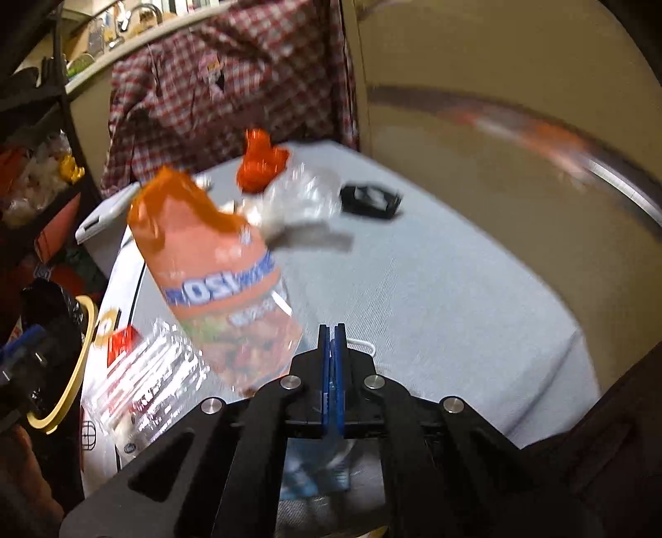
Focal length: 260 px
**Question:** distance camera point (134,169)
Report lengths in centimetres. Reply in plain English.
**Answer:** In this image, the depth of point (134,169) is roughly 57.1 centimetres.

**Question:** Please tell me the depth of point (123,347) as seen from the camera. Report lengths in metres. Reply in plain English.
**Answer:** From where the picture was taken, point (123,347) is about 0.157 metres away.

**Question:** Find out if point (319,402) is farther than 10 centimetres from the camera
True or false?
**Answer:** false

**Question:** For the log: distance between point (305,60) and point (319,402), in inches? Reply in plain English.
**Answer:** In the real scene, point (305,60) and point (319,402) are separated by 23.3 inches, point to point.

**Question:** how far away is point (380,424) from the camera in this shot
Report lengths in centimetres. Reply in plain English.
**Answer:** Point (380,424) appears at a camera distance of 6.3 centimetres.

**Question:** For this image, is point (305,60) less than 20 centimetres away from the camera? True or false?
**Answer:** false

